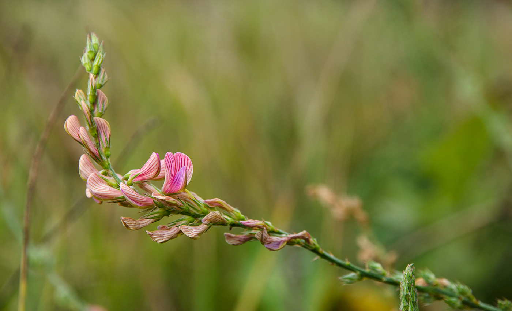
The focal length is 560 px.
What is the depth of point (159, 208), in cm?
14.9
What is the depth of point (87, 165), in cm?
15.5
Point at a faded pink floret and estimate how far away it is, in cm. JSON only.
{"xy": [176, 172], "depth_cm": 15.2}
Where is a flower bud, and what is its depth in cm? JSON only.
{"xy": [103, 134], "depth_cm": 15.1}
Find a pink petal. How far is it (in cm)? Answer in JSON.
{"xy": [102, 188], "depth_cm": 14.7}
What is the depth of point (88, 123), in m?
0.150
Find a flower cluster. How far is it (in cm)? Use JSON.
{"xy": [154, 171], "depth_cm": 15.3}
